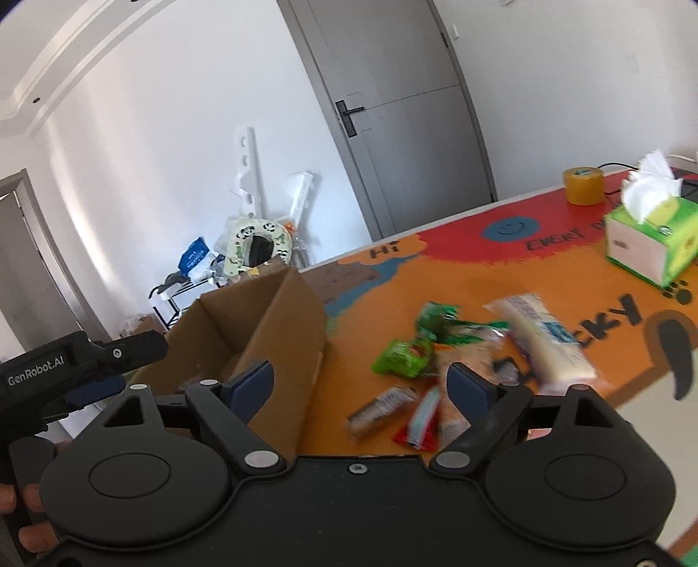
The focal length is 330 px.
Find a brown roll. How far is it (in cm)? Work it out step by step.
Position in the image: (379, 410)
Edge pixels: (347, 430), (412, 389)
Apparent size = √((412 - 347)² + (430 - 389)²) = 77 px
Actual size ≈ 6.3 cm
Depth = focal length · actual size / apparent size = 330 · 6.3 / 77 = 27.0 cm
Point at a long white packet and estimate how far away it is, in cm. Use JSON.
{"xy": [545, 344], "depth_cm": 22.7}
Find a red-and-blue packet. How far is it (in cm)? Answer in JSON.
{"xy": [423, 418], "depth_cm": 23.0}
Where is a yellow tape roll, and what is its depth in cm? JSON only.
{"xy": [583, 186], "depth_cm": 44.3}
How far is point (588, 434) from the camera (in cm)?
5.5
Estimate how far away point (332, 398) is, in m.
0.311
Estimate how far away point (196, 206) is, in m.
1.948
